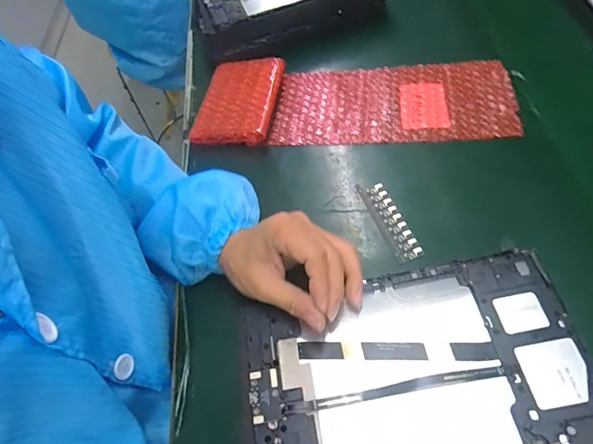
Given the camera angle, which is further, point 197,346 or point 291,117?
point 291,117

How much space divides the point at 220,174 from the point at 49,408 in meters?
0.22

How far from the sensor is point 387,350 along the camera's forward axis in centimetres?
31.3

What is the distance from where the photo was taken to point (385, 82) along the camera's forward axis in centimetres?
49.5

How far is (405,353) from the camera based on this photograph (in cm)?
31.2

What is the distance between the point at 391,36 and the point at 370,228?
303 millimetres

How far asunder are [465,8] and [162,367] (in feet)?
1.91

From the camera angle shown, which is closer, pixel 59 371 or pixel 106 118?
pixel 59 371

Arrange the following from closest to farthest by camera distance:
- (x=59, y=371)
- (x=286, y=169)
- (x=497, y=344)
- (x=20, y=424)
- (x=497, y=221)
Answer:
(x=20, y=424)
(x=59, y=371)
(x=497, y=344)
(x=497, y=221)
(x=286, y=169)

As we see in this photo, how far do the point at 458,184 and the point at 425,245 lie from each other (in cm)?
7.4

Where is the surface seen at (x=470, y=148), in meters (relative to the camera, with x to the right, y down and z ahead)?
(0.176, -0.075, 0.426)

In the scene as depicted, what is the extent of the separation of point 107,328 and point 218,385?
0.386ft

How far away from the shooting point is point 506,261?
335 mm

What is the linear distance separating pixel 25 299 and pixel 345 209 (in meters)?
0.28

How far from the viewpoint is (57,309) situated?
9.97 inches

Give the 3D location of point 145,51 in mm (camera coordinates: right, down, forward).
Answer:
(-356, -402, 991)

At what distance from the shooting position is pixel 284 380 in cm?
31.2

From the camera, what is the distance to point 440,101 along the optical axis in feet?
1.53

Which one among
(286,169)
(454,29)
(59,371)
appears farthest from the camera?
(454,29)

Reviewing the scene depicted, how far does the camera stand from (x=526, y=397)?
0.929 feet

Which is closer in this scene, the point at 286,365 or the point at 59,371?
the point at 59,371

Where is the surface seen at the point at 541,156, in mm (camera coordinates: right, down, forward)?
(236, -63, 406)

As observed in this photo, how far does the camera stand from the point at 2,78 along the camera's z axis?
0.24 m
